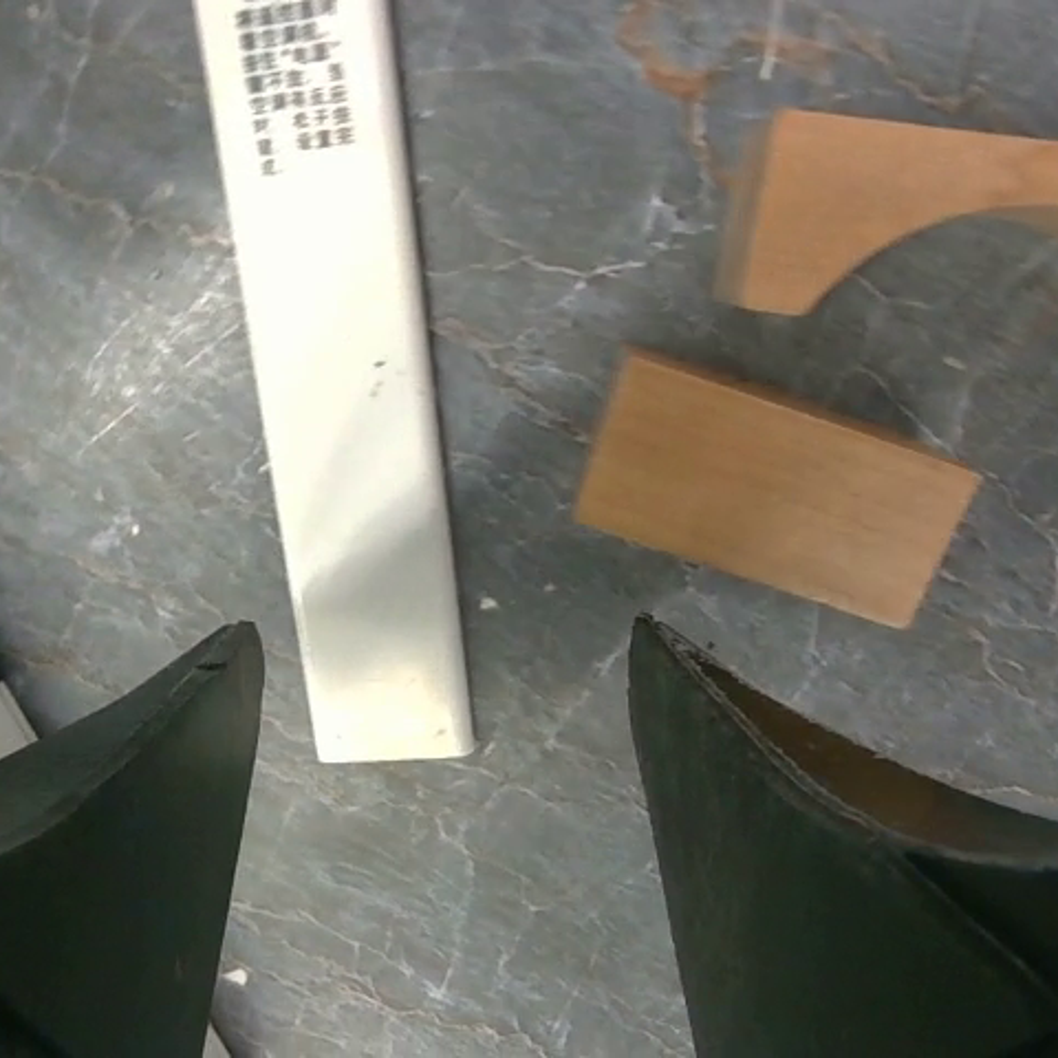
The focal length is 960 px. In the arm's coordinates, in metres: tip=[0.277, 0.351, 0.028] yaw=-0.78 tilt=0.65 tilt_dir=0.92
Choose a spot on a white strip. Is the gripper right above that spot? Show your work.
White strip: pixel (296, 54)
Where the gripper would land: (451, 611)
Gap right in the picture ~ -0.023 m
Gap up in the picture ~ 0.089 m
Picture right, in the arm's axes = (cos(yaw), sin(yaw)) = (cos(-0.78), sin(-0.78)) = (0.711, -0.703)
Picture up, in the arm's axes = (-sin(yaw), cos(yaw)) = (0.703, 0.711)
Move = gap right * picture right + gap up * picture up = -0.023 * (0.711, -0.703) + 0.089 * (0.703, 0.711) = (0.046, 0.079) m
Goal = tip + move = (0.277, 0.351) + (0.046, 0.079) = (0.323, 0.430) m
Length of the move = sqrt(0.046**2 + 0.079**2) = 0.091 m
Lined up (within 0.02 m)? 0.091 >= 0.02, so no
